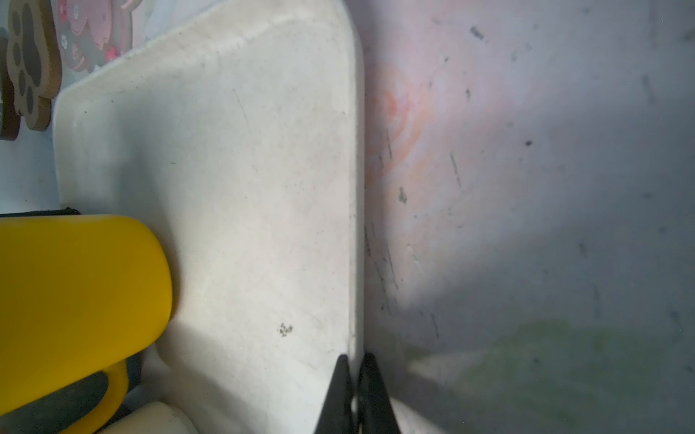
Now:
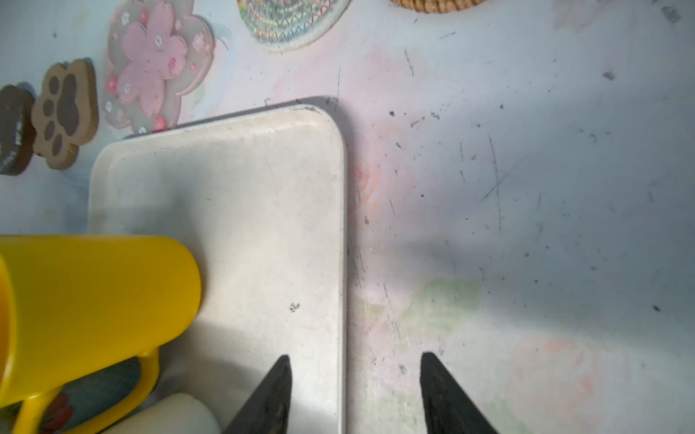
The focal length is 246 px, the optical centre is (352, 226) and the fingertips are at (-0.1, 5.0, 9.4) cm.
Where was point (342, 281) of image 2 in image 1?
[356, 303]
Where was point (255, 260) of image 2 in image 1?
[231, 253]
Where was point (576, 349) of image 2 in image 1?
out of view
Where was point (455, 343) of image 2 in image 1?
out of view
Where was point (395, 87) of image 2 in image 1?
out of view
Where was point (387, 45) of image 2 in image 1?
out of view
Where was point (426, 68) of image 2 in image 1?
out of view
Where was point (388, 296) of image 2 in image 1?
[440, 336]
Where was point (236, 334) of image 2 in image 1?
[217, 350]
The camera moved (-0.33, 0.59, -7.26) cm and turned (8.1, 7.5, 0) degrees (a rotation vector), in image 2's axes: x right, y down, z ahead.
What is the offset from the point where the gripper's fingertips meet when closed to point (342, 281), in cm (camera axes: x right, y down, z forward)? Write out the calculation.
In image 1: (356, 303)
Lens distortion: small
Without the rotation = (356, 303) rotated by (-8.1, -7.5, 0) degrees = (323, 344)
Disparity in y = 344 - 281 = 63 px
Pixels from centre = 344 - 226 = 118 px
Depth = (focal length * move down - pixels from centre * move ahead) / disparity = (246 * 0.59 - 118 * (-7.26)) / 63 = (145.14 - (-856.68)) / 63 = 1001.82 / 63 = 15.9 cm
Right of the camera ≈ -0.6 cm
Down from the camera ≈ 3.3 cm
Offset = (right, down, depth) - fingertips = (-0.6, 3.3, 15.9) - (-0.1, 5.0, 9.4) = (-0.5, -1.7, 6.5) cm
Between the fingers? no
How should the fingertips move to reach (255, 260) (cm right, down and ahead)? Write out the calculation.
In image 1: (231, 253)
Lens distortion: small
Without the rotation = (231, 253) rotated by (-8.1, -7.5, 0) degrees = (184, 293)
Disparity in x = 184 - 255 = -71 px
Pixels from centre = 184 - 352 = -168 px
Depth = (focal length * move right - pixels from centre * move ahead) / disparity = (246 * (-0.33) - (-168) * (-7.26)) / (-71) = (-81.18 - 1219.68) / (-71) = -1300.86 / (-71) = 18.3 cm
Right of the camera ≈ -7.3 cm
Down from the camera ≈ 2.4 cm
Offset = (right, down, depth) - fingertips = (-7.3, 2.4, 18.3) - (-0.1, 5.0, 9.4) = (-7.2, -2.6, 8.9) cm
Between the fingers? no
